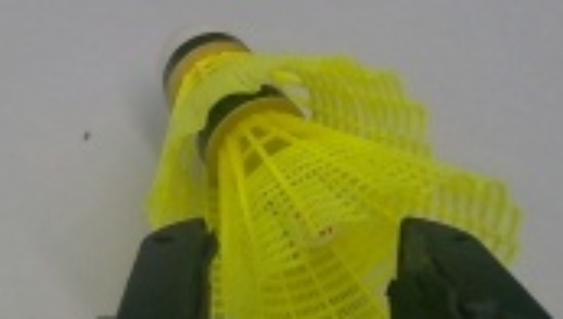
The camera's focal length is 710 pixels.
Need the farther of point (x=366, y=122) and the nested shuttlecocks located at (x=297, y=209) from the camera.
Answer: point (x=366, y=122)
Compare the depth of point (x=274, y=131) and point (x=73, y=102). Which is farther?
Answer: point (x=73, y=102)
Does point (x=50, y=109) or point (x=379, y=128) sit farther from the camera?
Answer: point (x=50, y=109)
